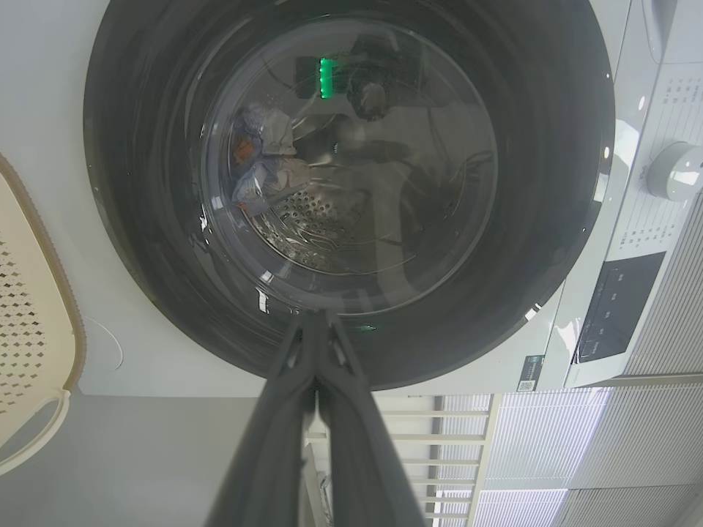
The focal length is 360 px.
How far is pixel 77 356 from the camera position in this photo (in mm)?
390

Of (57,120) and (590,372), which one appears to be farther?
(590,372)

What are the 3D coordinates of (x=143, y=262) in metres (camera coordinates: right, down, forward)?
(-0.218, -0.001, 0.357)

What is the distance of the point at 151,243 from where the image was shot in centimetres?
35.1

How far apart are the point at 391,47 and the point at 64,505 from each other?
2.480ft

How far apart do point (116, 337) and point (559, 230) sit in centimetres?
54.7

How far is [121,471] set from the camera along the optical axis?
2.058 feet

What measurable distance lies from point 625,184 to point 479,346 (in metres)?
0.21

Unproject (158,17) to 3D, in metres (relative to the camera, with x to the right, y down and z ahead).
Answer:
(-0.153, -0.196, 0.262)

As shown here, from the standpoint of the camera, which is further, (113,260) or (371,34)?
(113,260)

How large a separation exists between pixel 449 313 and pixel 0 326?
20.56 inches

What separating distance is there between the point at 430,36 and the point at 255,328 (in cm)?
34.3

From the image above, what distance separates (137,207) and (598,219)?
1.497ft

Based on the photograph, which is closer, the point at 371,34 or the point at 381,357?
the point at 371,34

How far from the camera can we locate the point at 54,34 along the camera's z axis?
0.962 feet

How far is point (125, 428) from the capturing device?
65.0 cm

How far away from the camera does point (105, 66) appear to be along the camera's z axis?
0.28 metres

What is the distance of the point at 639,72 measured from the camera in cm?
30.2

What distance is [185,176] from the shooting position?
0.34m

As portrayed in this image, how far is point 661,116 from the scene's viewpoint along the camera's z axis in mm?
320

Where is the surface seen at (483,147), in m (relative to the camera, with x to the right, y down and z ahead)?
(0.126, -0.111, 0.345)
